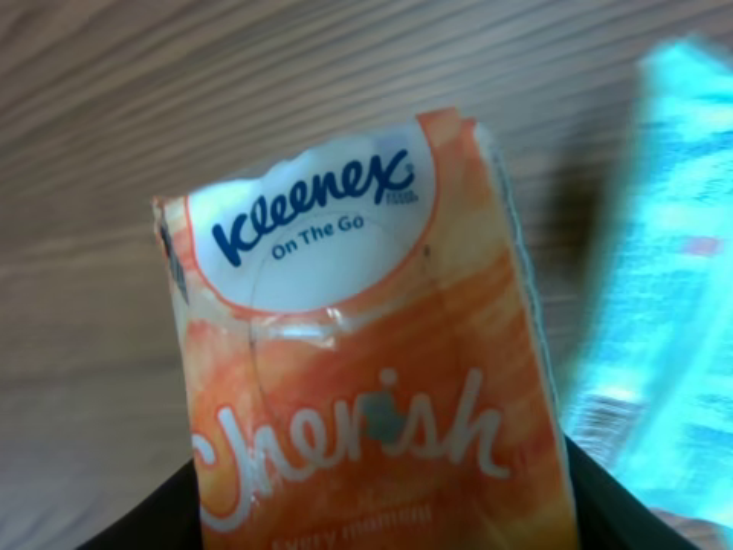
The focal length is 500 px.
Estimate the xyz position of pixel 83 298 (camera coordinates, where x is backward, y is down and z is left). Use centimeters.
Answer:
(-28.6, 1.3, 16.1)

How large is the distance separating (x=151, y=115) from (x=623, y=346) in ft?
0.87

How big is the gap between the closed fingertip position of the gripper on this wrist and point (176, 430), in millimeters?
231

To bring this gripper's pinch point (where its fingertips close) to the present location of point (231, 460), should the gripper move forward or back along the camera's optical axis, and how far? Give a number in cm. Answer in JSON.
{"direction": "back", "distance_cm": 3.1}

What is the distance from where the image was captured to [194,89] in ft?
0.83

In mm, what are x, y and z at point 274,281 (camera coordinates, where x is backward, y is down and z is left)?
(-65, 1, 12)

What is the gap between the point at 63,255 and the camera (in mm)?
284

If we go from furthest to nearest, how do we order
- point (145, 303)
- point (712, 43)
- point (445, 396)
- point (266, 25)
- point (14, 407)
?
point (14, 407), point (145, 303), point (266, 25), point (712, 43), point (445, 396)

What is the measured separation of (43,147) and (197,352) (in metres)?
0.27

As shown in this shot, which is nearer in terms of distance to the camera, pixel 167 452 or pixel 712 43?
pixel 712 43

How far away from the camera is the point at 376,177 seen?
64mm

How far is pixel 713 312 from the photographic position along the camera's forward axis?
22.4 centimetres

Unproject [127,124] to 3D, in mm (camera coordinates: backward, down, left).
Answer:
(-264, -79, 126)

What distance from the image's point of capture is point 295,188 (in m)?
0.07

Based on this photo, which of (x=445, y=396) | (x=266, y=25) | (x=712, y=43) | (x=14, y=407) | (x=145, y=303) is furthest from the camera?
(x=14, y=407)

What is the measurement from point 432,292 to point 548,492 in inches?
1.12

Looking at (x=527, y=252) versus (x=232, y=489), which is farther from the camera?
(x=527, y=252)

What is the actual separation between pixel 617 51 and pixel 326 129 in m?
0.14

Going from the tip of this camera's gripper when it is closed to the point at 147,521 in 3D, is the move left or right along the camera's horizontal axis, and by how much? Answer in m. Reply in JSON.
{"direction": "left", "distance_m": 0.030}

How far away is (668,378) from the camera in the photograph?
0.23 m

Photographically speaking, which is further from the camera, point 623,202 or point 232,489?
point 623,202

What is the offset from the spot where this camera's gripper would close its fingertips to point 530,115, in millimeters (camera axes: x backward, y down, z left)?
(-131, -108, -74)

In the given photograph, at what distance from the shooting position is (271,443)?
2.46 inches

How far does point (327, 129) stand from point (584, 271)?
142mm

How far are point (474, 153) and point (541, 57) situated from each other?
0.618 ft

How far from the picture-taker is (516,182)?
23.2 cm

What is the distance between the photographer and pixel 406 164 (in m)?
0.07
